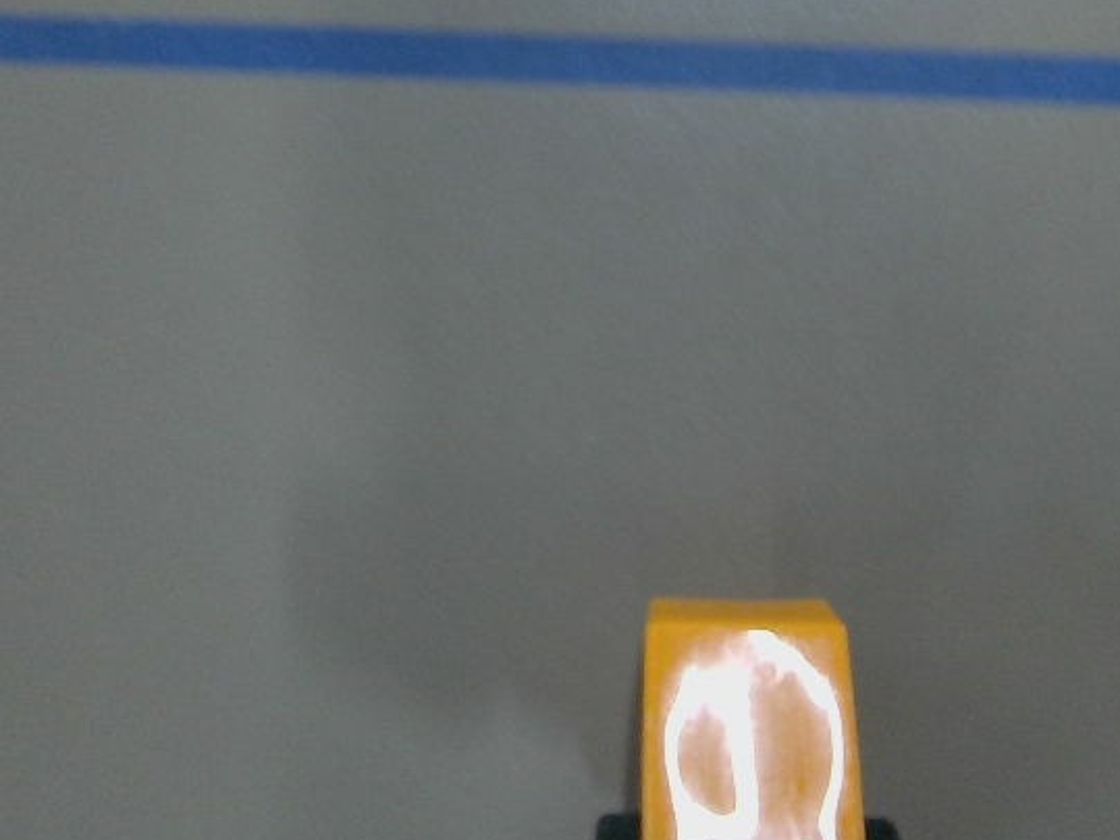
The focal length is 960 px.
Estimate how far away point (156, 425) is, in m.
0.189
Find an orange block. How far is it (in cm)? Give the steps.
Pixel: (751, 739)
Edge pixels: (643, 725), (855, 725)
Apparent size = 855 - 643 = 212 px
Actual size ~ 3.2 cm
Depth = focal length * actual size / apparent size = 960 * 3.2 / 212 = 14.5 cm
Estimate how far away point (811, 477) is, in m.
0.189
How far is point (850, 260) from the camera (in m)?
0.192
